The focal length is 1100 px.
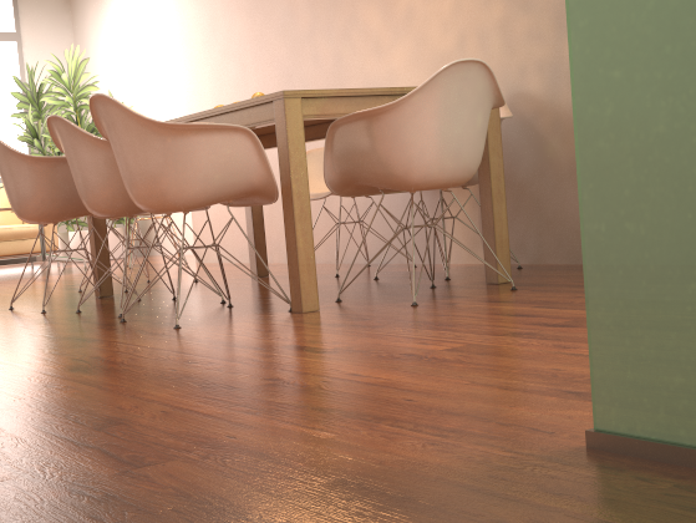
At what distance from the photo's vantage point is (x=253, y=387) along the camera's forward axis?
2.46m

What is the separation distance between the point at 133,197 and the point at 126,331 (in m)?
0.52

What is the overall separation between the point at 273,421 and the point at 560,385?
1.92ft

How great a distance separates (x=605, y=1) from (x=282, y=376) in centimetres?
130

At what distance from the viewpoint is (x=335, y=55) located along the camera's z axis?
6701mm

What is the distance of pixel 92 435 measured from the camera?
2.06m

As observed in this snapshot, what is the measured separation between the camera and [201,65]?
8.14 metres

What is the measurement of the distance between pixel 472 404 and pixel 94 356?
1530 millimetres

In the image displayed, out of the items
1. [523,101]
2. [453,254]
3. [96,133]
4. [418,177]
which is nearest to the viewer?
[418,177]

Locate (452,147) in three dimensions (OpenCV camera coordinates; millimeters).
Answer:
(378, -414, 4051)

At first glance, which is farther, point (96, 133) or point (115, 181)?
point (96, 133)

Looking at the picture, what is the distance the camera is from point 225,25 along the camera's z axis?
778cm

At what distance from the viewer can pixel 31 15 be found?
1183 centimetres

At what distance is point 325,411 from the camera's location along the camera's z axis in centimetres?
212

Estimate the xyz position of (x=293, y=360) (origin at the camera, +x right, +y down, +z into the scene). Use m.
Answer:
(-0.14, 0.26, 2.84)

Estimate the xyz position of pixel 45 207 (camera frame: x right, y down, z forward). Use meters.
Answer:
(-1.42, -0.25, 5.07)

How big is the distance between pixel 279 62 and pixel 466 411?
5.49 m

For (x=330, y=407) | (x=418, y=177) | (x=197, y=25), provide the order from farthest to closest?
(x=197, y=25), (x=418, y=177), (x=330, y=407)

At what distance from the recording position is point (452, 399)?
2.15 metres

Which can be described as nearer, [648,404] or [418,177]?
[648,404]

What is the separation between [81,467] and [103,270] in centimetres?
356

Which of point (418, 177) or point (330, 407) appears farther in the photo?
point (418, 177)

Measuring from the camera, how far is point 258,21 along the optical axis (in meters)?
7.41
